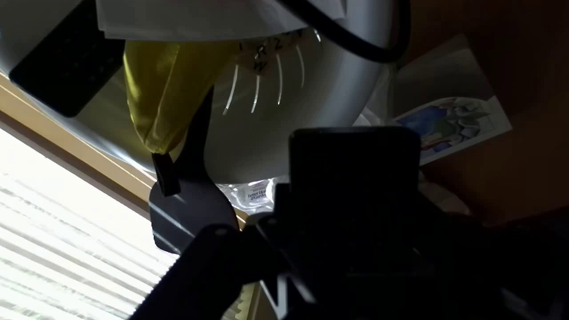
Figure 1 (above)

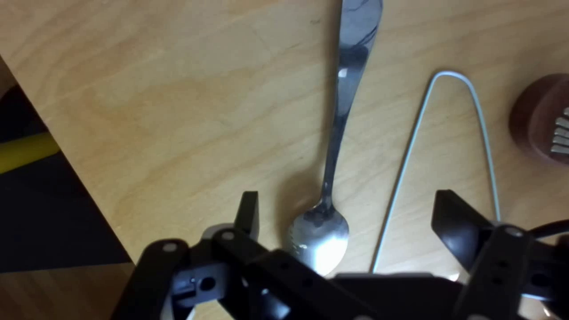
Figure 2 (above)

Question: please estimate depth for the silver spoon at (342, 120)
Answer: roughly 204 mm

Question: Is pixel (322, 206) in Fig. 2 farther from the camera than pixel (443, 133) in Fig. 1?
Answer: no

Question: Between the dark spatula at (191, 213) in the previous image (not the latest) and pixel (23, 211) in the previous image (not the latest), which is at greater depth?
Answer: pixel (23, 211) in the previous image (not the latest)

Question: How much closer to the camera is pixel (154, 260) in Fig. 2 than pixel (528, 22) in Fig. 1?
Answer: 201 mm

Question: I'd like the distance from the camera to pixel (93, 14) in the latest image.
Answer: roughly 182 mm

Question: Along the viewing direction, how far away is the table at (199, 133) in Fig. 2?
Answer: roughly 203 mm

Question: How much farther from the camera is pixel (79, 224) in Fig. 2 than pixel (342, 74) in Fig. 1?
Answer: 799 mm

